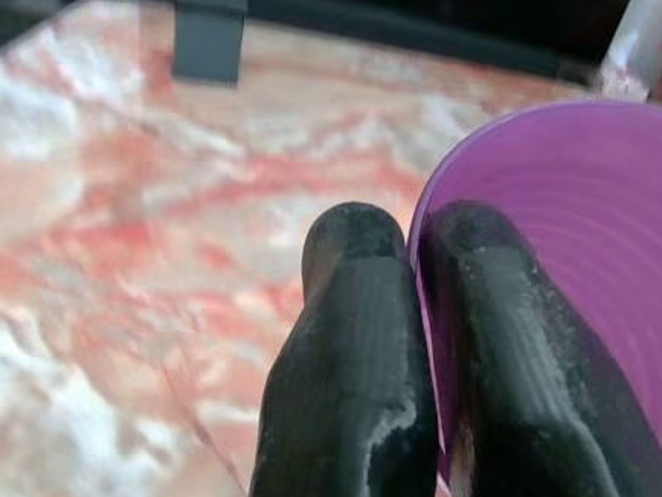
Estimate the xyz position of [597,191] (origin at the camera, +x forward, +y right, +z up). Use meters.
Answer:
(0.131, 0.056, 0.012)

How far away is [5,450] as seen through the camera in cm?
24.9

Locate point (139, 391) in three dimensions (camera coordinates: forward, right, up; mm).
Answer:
(286, -89, -66)

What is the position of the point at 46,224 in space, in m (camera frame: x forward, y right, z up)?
(0.372, -0.173, 0.014)

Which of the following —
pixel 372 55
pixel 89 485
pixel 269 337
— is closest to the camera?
pixel 89 485

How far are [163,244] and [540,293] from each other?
1.096 feet

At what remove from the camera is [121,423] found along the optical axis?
0.887ft

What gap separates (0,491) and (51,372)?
61mm

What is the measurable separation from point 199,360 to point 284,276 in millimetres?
87

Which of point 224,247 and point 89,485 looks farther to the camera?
point 224,247

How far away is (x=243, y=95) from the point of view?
595mm

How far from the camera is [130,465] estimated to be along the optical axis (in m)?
0.255

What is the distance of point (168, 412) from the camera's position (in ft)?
0.918

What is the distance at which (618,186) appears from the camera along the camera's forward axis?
0.129 m

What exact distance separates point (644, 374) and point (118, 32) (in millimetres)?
678

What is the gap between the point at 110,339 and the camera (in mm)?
308

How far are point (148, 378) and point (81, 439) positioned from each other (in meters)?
0.042

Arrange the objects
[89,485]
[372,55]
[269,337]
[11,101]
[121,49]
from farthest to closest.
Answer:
1. [372,55]
2. [121,49]
3. [11,101]
4. [269,337]
5. [89,485]

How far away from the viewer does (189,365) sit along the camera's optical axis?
0.305 m

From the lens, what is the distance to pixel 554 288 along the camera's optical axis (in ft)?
0.237

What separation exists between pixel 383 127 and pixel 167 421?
397mm

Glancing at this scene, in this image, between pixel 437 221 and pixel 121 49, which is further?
pixel 121 49

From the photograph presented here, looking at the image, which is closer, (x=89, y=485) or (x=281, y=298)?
(x=89, y=485)
